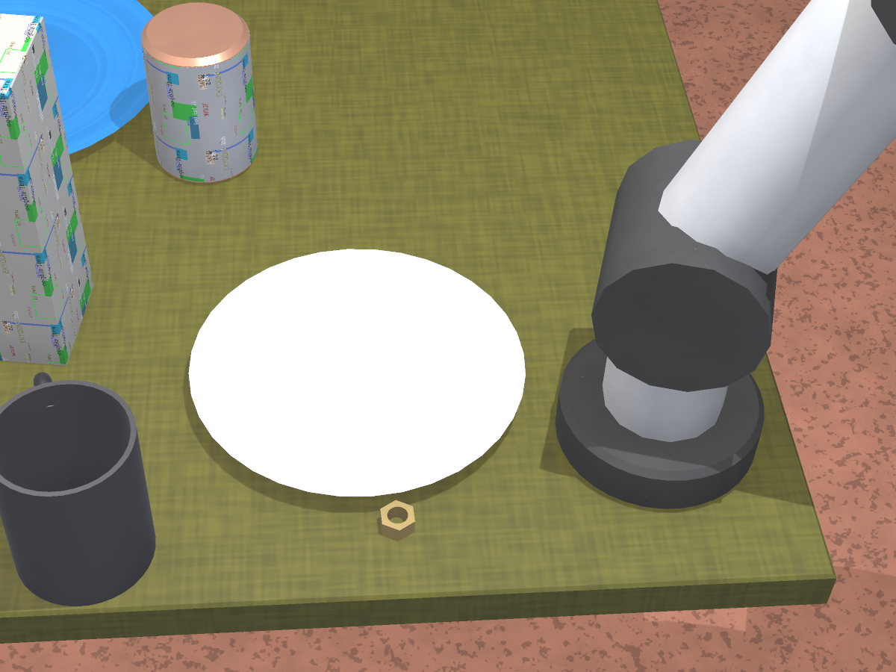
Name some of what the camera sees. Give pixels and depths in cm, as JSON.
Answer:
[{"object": "nut", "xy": [397, 512], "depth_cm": 88.4}, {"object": "plate", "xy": [357, 372], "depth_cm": 96.0}]

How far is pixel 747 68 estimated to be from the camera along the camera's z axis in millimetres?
2243

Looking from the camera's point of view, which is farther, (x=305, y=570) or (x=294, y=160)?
(x=294, y=160)

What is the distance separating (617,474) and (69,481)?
12.63 inches

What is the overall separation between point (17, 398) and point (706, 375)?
374mm

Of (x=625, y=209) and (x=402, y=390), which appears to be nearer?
(x=625, y=209)

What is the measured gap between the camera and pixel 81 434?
84.8cm

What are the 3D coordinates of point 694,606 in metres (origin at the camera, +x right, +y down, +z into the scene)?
(0.144, 0.159, 0.881)

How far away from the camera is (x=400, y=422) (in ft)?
3.060

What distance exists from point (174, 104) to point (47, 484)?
0.300 m

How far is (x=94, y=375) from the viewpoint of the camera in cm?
95.6

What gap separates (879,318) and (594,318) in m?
1.173

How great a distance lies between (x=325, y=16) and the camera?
4.066 ft

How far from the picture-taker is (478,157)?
44.12 inches

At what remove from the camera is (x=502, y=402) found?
93.4cm

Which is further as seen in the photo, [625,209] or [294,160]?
[294,160]

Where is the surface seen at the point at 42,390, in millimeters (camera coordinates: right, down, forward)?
(-221, 30, 816)

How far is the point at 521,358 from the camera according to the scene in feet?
3.143
